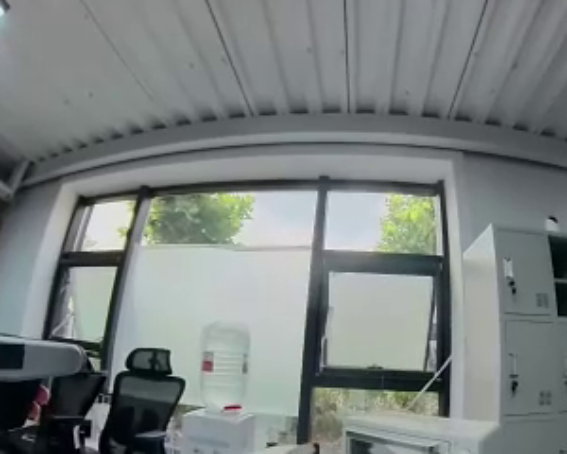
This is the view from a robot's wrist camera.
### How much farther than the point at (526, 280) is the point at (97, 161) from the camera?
about 1.53 metres

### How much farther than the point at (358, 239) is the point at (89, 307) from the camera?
about 0.36 metres

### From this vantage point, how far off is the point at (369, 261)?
about 1.90 metres

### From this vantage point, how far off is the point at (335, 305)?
about 1.95 metres

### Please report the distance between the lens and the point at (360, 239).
about 2.06 metres

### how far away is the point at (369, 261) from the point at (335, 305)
about 0.39 metres

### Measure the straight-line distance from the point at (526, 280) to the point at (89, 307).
about 3.25 metres

